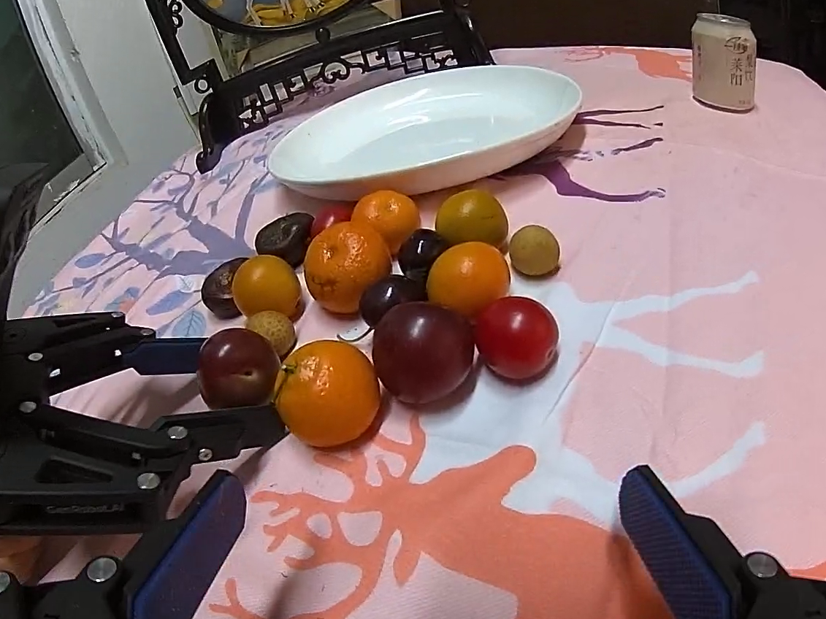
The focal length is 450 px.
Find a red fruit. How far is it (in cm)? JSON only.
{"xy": [423, 346], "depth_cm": 15.6}
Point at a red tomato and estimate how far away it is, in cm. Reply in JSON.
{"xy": [515, 333], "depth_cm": 15.9}
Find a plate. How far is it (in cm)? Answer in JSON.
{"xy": [431, 132], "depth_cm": 35.8}
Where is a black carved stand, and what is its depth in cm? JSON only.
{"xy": [439, 39], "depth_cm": 47.0}
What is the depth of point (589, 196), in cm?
25.0
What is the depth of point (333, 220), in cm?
24.9
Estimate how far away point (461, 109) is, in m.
0.39
